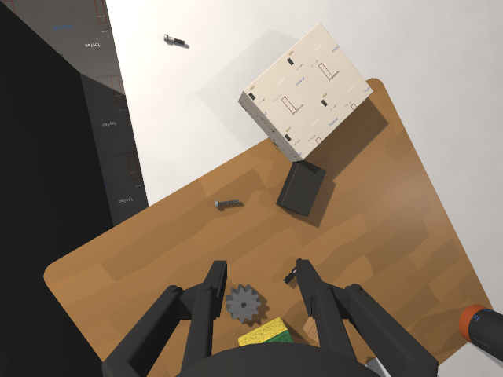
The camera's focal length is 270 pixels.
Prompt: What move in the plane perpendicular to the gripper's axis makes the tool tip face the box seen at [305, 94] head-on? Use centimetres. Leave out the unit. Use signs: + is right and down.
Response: (5.7, -13.0)

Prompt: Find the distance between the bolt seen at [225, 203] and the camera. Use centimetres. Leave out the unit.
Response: 33.9

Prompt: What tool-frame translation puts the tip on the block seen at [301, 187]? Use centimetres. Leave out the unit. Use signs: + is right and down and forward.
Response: (5.7, -1.9, 18.7)

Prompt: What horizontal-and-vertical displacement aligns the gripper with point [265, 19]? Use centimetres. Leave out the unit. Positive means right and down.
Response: (1.1, -23.3)

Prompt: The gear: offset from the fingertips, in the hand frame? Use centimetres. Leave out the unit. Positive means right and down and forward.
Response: (-1.7, 13.3, 17.4)

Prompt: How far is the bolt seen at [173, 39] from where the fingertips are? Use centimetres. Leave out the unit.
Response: 29.7

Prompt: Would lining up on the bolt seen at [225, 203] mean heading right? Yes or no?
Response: no

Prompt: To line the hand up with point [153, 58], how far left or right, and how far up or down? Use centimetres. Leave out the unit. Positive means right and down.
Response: (-12.5, -17.5)

